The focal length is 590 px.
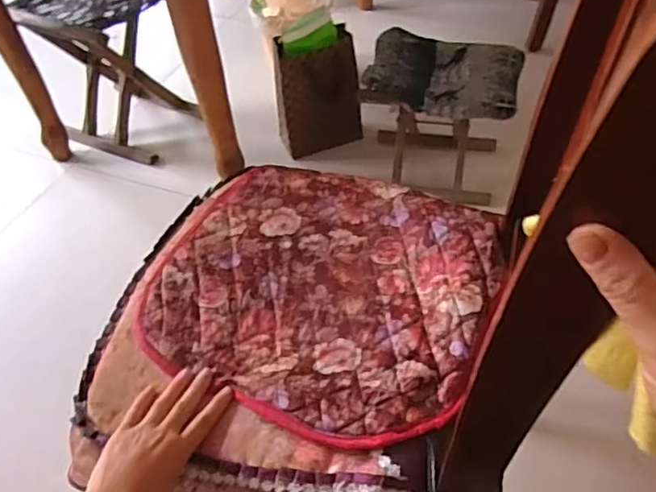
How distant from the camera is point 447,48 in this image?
126.2 cm

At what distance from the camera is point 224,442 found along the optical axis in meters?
0.585

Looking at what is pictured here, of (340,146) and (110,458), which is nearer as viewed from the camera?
(110,458)

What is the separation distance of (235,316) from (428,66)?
823 mm

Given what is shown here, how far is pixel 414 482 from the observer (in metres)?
0.538

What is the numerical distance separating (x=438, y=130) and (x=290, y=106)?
1.188 ft

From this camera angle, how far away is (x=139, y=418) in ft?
1.929

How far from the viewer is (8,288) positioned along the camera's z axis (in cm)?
134.5

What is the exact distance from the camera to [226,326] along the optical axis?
67.4cm

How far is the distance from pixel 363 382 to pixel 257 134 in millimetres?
1025

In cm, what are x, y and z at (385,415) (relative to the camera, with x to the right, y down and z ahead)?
(5.6, 16.3, 56.1)

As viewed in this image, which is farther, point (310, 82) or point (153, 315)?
point (310, 82)

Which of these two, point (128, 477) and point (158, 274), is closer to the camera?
point (128, 477)

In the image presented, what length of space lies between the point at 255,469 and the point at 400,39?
99.1cm

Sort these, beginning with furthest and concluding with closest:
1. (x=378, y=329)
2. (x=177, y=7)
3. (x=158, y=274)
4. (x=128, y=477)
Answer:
(x=177, y=7), (x=158, y=274), (x=378, y=329), (x=128, y=477)

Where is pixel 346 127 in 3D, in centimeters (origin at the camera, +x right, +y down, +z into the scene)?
(4.7, -28.9, 146.5)

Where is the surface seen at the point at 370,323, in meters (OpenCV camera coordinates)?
(0.048, 0.087, 0.660)

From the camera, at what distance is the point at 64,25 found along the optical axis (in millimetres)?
1372

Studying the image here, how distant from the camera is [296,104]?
1.365 m

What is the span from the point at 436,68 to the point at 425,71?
0.025m

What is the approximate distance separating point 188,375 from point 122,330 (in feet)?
0.346

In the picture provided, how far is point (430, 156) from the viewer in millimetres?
1519

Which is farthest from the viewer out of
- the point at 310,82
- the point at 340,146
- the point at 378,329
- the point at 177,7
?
the point at 340,146
